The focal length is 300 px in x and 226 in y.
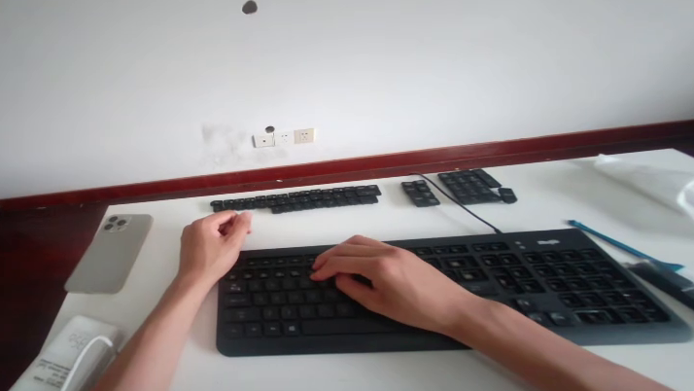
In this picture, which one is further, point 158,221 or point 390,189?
point 390,189

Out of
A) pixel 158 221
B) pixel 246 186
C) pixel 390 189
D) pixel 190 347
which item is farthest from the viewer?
pixel 246 186

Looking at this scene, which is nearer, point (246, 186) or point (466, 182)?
point (466, 182)

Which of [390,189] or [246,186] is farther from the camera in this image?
[246,186]

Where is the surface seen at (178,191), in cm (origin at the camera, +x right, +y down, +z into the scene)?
(-85.7, -2.6, 140.1)

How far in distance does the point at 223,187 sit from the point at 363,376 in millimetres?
1305

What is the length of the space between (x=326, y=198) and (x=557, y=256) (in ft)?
0.876

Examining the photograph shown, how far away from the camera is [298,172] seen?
4.834 feet

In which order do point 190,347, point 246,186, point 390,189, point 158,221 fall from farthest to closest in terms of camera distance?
point 246,186 → point 390,189 → point 158,221 → point 190,347

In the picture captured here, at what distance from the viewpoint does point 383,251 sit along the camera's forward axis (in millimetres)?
319

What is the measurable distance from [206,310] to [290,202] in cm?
22.8

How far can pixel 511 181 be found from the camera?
21.16 inches

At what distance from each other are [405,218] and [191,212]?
31.7 cm

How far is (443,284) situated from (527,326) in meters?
0.066

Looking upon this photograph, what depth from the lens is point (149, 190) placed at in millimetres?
1382

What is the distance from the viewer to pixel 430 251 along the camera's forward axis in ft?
1.352

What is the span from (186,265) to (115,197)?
4.770 ft

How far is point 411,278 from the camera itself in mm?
303

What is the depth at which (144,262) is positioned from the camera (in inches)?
14.10

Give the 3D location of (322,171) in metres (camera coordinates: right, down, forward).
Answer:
(-0.122, -0.153, 1.505)

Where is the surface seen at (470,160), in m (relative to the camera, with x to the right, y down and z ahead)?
(0.524, -0.208, 1.621)

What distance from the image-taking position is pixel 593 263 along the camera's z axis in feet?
1.391

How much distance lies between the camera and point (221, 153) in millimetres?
1300
